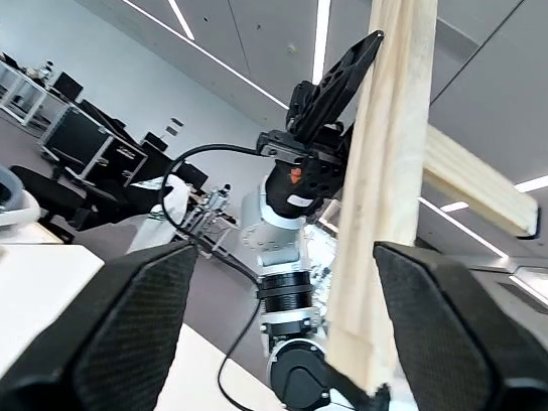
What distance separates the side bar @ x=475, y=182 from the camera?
237 mm
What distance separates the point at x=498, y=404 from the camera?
45 mm
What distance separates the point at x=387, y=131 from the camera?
196 mm
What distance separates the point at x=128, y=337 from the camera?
60 mm
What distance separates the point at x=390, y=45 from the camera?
223 mm
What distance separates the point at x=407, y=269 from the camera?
74 mm
